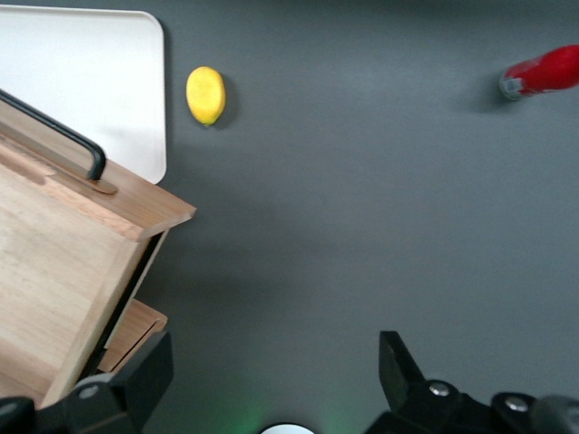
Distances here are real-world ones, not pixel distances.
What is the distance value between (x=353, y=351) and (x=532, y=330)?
0.326 meters

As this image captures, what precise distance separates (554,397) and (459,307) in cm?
60.1

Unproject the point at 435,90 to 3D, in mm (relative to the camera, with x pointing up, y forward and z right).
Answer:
(200, 551, 231)

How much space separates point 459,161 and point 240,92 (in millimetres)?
374

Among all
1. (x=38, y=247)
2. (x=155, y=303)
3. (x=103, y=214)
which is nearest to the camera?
(x=103, y=214)

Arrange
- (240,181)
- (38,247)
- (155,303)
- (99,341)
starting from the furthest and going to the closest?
(155,303) → (240,181) → (38,247) → (99,341)

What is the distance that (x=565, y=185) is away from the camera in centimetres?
57.2

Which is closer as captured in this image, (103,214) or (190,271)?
(103,214)

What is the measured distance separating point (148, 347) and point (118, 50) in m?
0.574

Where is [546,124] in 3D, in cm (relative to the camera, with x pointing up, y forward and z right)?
(14.8, 55.4, 41.2)

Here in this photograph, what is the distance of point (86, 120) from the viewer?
580 mm

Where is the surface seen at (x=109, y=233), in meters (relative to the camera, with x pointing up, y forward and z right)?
(-0.018, 0.392, -0.200)

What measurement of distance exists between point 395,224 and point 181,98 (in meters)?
0.410

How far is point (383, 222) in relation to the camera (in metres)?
0.598

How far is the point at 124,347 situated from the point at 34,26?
1.708 feet

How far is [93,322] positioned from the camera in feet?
1.144

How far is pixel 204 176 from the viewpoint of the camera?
594 mm

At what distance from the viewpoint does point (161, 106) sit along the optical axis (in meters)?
0.571

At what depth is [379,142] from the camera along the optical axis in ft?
1.872

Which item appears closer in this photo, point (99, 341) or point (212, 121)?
point (99, 341)

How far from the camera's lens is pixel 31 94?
1.889 feet

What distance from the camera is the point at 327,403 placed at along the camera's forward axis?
67.5cm

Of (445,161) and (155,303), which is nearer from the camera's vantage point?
(445,161)
